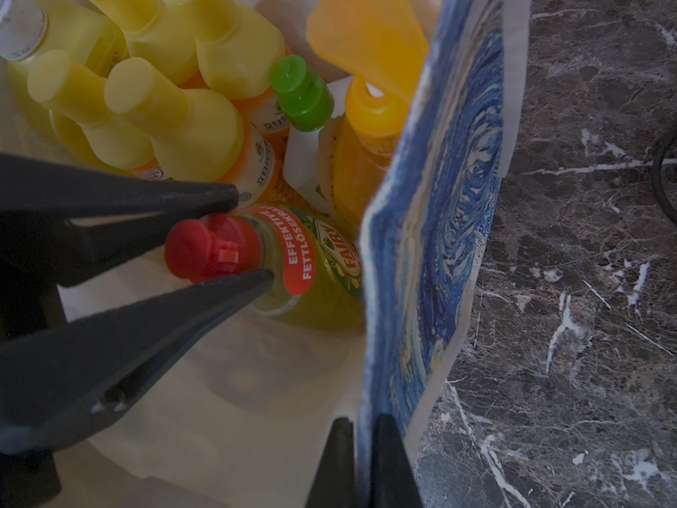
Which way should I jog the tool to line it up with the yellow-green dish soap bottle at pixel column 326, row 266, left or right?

left

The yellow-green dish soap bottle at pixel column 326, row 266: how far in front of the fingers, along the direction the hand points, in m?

0.091 metres

